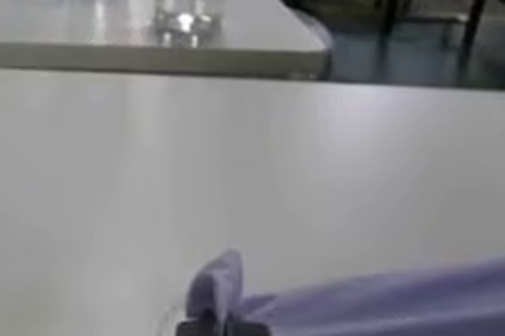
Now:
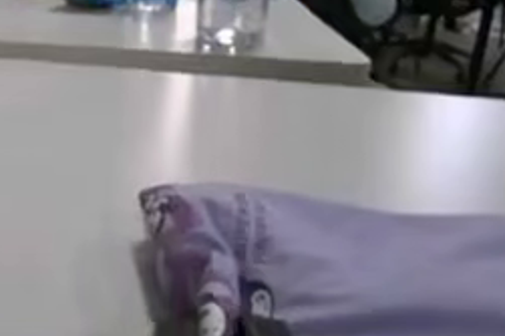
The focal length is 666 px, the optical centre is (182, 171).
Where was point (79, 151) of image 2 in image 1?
[76, 189]
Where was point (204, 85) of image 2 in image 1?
[171, 87]
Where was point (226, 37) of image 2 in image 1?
[186, 23]
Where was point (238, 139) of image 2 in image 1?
[222, 161]
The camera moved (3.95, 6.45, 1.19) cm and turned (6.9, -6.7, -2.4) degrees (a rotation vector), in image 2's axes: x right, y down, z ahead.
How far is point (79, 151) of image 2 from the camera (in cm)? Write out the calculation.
Same point in image 1: (76, 189)
Lens distortion: small
Without the rotation = (76, 189) rotated by (-6.9, 6.7, 2.4) degrees = (152, 266)
Shift in y = 266 - 151 = 115 px
Pixels from centre = 266 - 171 = 95 px
Depth = (focal length × move down - pixels from centre × move ahead) / shift = (666 × 6.45 - 95 × 1.19) / 115 = (4295.7 - 113.05) / 115 = 4182.65 / 115 = 36.4 cm
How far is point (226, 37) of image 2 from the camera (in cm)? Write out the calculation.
Same point in image 1: (186, 23)
Lens distortion: small
Without the rotation = (186, 23) rotated by (-6.9, 6.7, 2.4) degrees = (268, 107)
Shift in y = 107 - 37 = 70 px
Pixels from centre = 107 - 171 = -64 px
Depth = (focal length × move down - pixels from centre × move ahead) / shift = (666 × 6.45 - (-64) × 1.19) / 70 = (4295.7 - (-76.16)) / 70 = 4371.86 / 70 = 62.5 cm
